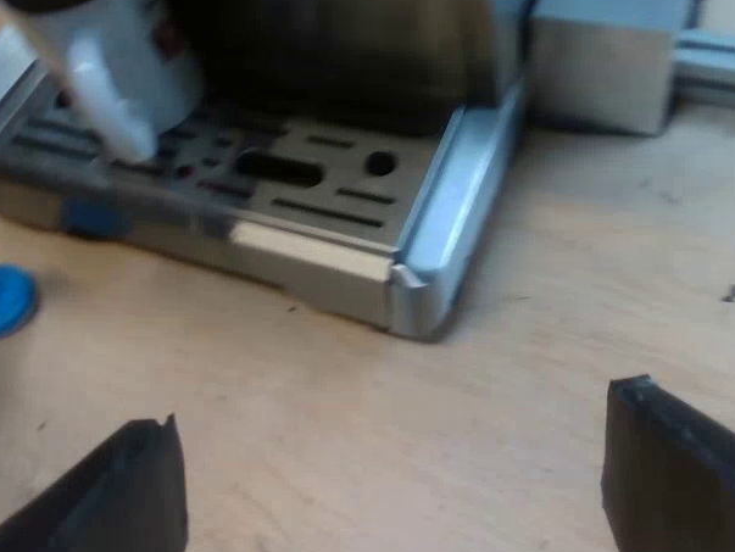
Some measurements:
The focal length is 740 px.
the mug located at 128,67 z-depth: 40 cm
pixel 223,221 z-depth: 41 cm
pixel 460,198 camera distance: 39 cm
